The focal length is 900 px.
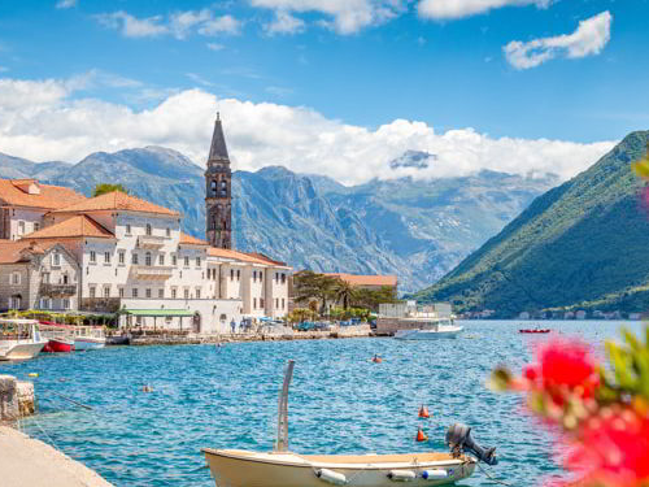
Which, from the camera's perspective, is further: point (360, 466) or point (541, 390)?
point (360, 466)

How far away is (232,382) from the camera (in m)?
49.0

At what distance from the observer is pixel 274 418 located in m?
33.5

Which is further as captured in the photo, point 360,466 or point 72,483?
point 360,466

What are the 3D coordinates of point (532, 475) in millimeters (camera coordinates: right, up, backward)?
(5303, -5926, -23125)

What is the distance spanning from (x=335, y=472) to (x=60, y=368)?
4103cm

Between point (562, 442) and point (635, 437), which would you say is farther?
point (562, 442)

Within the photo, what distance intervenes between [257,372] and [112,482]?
37.2m

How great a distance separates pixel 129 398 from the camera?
39.1 metres

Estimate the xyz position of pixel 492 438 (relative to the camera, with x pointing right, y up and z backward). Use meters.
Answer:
(5.44, -6.31, -29.34)

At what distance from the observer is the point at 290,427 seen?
30978mm

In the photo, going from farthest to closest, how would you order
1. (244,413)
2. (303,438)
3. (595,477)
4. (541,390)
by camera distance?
(244,413) > (303,438) > (541,390) > (595,477)

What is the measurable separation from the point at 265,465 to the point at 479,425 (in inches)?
639

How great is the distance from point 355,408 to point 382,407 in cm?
139

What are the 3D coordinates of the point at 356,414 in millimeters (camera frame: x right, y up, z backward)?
(1244, -6744, -35350)

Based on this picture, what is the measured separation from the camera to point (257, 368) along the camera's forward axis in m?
61.0

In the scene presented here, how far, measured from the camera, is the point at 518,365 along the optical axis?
6464 cm

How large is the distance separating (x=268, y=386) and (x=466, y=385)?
36.9ft

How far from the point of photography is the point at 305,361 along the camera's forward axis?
6963cm

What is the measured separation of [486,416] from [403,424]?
414cm

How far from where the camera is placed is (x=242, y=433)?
29.2m

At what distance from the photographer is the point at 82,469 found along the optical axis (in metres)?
15.1

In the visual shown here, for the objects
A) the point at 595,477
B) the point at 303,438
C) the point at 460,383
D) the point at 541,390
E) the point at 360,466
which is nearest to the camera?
the point at 595,477
